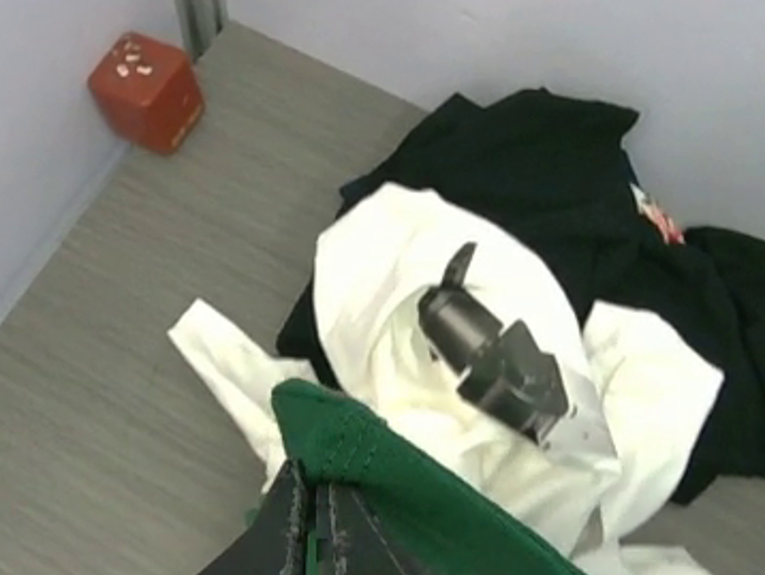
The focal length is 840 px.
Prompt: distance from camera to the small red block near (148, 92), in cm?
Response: Around 57.9cm.

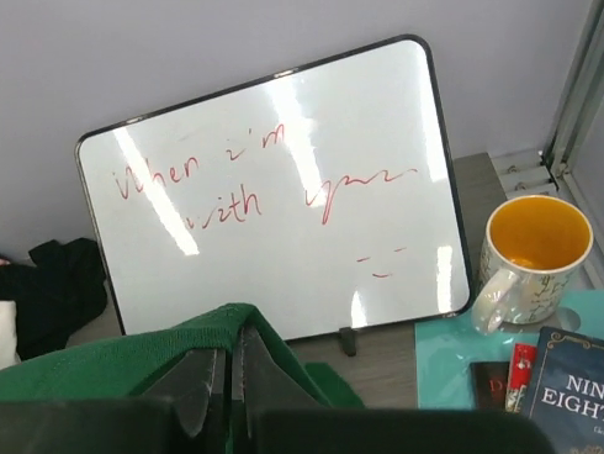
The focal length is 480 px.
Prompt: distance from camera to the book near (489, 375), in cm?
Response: Around 49.5cm.

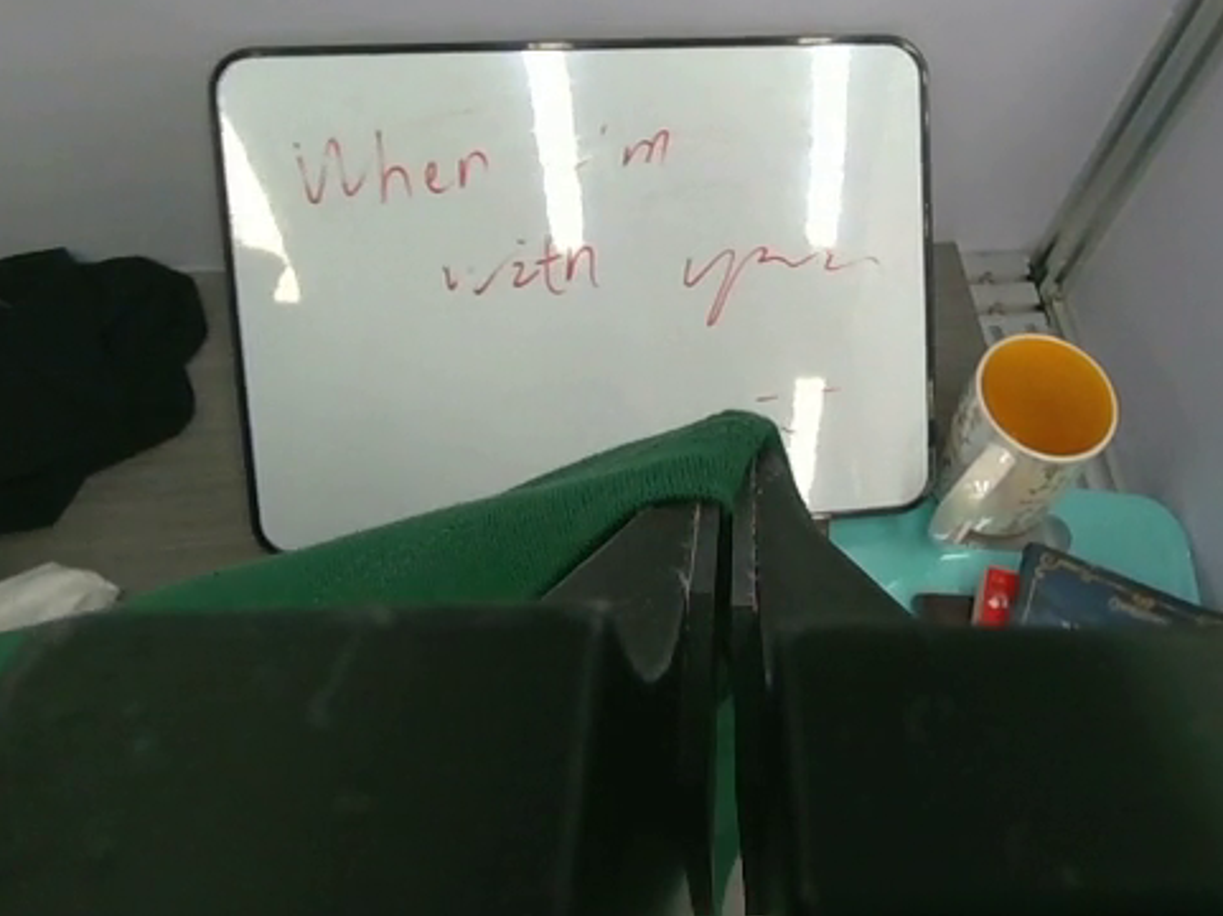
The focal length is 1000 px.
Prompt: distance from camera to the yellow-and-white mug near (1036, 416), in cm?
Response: Around 65.9cm.

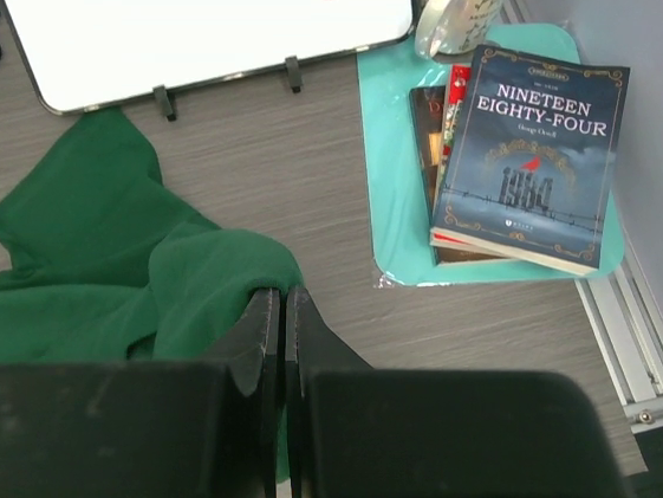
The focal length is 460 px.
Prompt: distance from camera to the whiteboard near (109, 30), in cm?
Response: Around 47.5cm.

